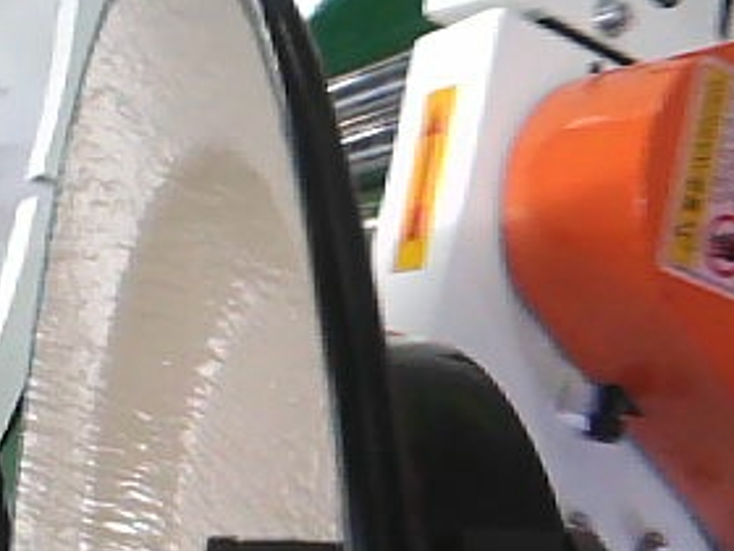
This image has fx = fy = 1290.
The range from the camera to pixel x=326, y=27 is 77.2 cm.
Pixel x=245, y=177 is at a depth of 21.6 cm.
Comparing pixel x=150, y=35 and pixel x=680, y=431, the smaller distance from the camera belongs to pixel x=150, y=35.
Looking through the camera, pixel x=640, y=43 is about 57.1 cm away.
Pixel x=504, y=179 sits 51.8 cm from the camera.
